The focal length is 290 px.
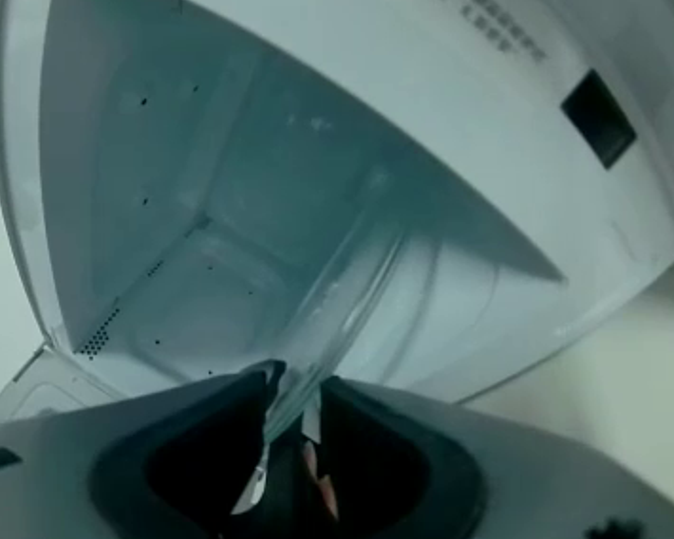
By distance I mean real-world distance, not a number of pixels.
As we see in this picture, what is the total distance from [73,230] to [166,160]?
0.439 feet

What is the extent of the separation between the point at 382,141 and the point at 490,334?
0.251 m

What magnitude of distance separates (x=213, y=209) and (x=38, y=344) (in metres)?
0.266

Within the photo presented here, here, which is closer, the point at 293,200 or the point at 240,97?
the point at 240,97

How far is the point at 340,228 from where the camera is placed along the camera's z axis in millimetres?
374

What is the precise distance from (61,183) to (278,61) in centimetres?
24.5

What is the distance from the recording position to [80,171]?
3.61 inches

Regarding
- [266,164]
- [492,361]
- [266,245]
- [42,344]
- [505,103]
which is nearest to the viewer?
[505,103]

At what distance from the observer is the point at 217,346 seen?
0.298 meters

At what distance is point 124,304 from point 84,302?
0.083 meters

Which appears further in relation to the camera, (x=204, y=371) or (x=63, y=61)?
(x=204, y=371)

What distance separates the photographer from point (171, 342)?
26.2 centimetres

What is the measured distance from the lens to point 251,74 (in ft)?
0.776

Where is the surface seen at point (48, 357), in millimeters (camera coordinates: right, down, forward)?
(-243, 84, 173)

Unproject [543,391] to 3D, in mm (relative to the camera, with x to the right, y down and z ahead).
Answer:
(91, 54, 111)

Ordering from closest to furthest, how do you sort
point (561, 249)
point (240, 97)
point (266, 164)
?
point (561, 249), point (240, 97), point (266, 164)

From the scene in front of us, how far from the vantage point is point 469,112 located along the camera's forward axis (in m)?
0.054

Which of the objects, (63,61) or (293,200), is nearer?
(63,61)

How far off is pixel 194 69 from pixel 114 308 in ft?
0.748

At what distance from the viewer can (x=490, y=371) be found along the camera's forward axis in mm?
115

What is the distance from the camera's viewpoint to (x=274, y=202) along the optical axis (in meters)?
0.359

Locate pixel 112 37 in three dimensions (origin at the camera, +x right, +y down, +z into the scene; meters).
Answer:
(-0.078, -0.082, 0.064)

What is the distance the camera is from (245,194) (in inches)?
13.97
